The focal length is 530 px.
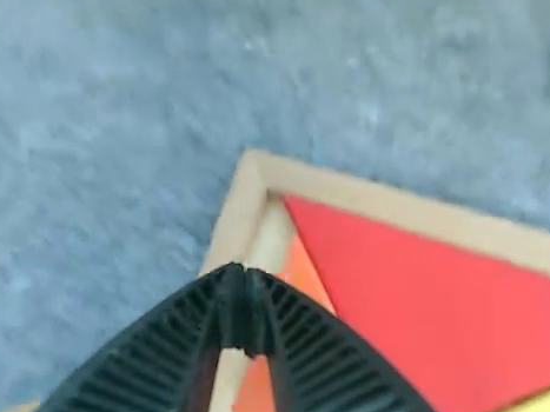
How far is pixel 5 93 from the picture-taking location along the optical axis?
18.1 cm

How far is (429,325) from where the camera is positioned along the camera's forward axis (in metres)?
0.128

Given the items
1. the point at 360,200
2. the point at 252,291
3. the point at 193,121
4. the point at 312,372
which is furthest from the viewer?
the point at 193,121

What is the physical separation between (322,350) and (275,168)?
5.9 cm

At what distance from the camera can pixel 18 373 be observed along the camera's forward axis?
0.163m

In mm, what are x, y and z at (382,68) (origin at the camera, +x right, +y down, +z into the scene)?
(31, -39, 150)

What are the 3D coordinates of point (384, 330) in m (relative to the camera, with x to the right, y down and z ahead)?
(0.027, 0.030, 0.130)

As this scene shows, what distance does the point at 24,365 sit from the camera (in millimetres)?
163

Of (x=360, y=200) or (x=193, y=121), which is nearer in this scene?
(x=360, y=200)

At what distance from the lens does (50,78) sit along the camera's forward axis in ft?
0.581

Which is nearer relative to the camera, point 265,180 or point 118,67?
point 265,180

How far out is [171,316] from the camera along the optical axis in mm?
103

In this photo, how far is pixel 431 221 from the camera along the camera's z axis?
0.434 feet

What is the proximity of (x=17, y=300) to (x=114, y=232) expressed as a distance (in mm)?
38

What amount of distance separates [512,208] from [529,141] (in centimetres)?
1.8

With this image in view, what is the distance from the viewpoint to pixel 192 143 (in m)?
0.161

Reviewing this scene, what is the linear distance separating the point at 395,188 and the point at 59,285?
0.343 feet

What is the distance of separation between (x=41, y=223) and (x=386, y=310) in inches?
4.32

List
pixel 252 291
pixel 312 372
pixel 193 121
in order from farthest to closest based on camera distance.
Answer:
pixel 193 121 > pixel 252 291 > pixel 312 372

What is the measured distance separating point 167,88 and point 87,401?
0.107 m

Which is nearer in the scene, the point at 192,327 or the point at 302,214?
the point at 192,327

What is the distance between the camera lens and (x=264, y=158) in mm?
145

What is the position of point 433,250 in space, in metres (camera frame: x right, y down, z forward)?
(0.039, 0.011, 0.131)
